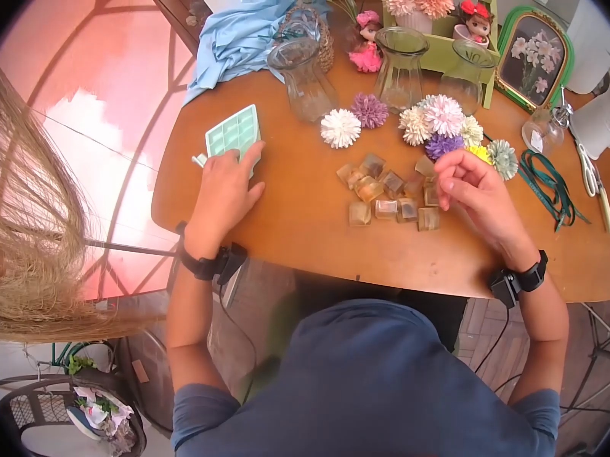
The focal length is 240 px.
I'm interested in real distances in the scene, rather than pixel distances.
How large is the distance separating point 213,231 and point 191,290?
0.093 m

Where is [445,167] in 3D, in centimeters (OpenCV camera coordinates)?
(15.9, -7.0, 22.7)

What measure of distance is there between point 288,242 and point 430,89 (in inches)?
13.92

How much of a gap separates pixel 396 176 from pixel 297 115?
21.2 cm

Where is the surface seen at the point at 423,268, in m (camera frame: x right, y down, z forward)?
(0.172, 0.059, 0.309)

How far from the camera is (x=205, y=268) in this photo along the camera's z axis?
12.03 inches

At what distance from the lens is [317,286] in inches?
22.02

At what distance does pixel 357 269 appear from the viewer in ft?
1.099

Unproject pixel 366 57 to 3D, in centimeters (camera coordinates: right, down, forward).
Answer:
(11.3, -32.5, 34.6)

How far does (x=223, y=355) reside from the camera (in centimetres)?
126.4

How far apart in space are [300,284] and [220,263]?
0.910 feet

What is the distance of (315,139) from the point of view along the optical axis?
0.386 m

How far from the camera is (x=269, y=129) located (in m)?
0.425

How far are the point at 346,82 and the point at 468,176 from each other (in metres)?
0.300

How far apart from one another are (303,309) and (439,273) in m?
0.369

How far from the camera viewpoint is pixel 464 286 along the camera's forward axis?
0.291m

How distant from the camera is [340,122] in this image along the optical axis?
0.336 metres

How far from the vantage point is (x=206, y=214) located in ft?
0.991
